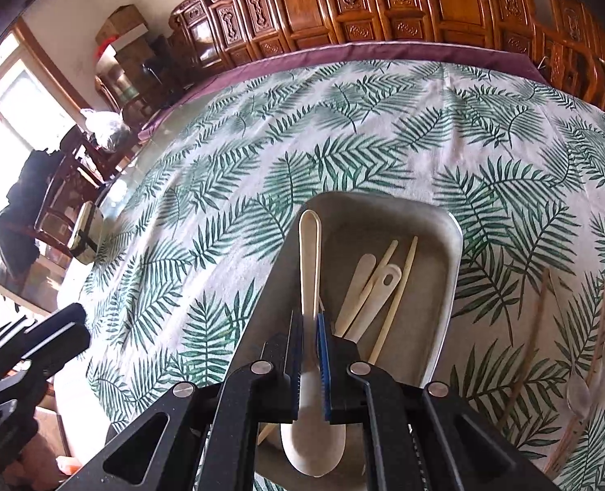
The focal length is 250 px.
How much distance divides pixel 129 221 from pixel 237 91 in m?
0.429

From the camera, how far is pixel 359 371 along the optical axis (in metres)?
0.075

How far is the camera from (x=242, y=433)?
5.0cm

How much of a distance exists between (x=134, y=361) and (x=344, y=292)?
28.5 centimetres

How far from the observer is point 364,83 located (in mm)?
373

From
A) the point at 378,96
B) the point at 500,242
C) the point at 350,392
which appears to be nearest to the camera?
the point at 350,392

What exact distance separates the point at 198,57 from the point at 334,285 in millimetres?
1801

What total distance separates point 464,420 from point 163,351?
0.964ft

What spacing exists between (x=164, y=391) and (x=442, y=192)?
36.5 cm

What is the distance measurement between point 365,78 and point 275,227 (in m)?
0.350

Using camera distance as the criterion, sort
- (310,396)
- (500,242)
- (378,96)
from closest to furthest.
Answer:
1. (310,396)
2. (500,242)
3. (378,96)

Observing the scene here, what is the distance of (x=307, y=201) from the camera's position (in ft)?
0.638

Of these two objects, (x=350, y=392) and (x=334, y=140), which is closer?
(x=350, y=392)

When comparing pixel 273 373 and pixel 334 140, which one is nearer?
pixel 273 373

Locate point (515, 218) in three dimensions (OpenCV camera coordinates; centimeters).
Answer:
(20.4, -2.9, 17.6)

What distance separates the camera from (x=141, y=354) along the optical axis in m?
0.251

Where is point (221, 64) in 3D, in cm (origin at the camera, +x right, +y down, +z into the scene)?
(-51.5, -114.1, 121.4)

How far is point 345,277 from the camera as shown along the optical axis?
0.675 feet

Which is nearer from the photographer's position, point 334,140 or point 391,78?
point 334,140

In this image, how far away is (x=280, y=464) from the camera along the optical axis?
0.453 ft

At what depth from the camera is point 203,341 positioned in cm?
23.1

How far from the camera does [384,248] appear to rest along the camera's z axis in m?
0.204

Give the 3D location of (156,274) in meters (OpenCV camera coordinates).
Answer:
(-0.206, 0.039, 0.308)
